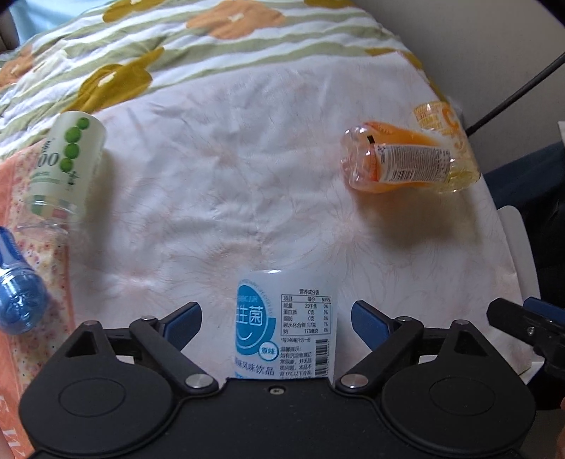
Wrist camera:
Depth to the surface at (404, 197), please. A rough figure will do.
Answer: Approximately 0.22 m
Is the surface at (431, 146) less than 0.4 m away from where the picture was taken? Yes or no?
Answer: Yes
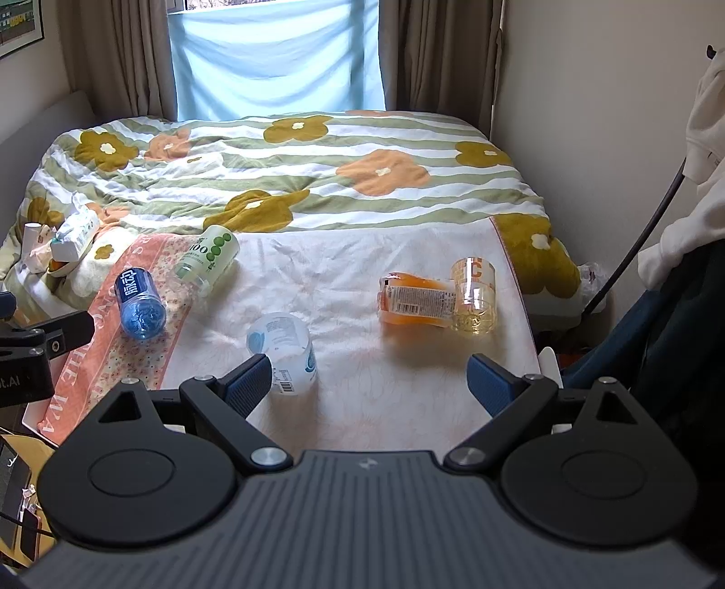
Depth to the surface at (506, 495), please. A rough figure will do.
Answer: Approximately 0.04 m
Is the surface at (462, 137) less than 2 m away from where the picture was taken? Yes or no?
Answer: Yes
